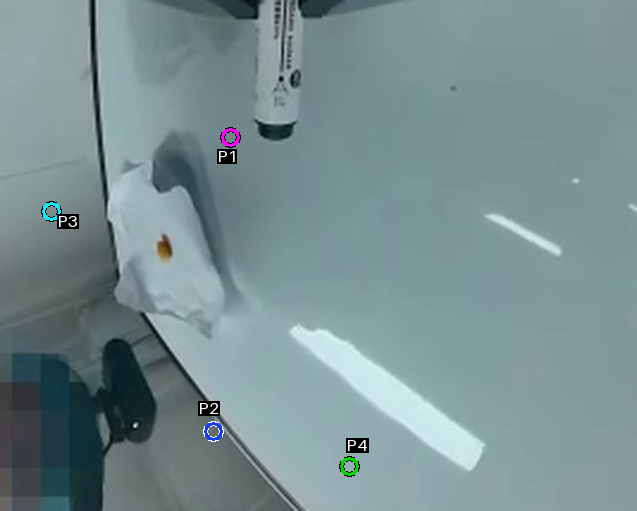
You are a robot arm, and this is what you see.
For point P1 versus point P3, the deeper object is point P3.
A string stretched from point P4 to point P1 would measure 0.31 m.
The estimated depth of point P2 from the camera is 1.71 m.
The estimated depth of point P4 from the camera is 0.32 m.
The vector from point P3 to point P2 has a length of 1.49 m.
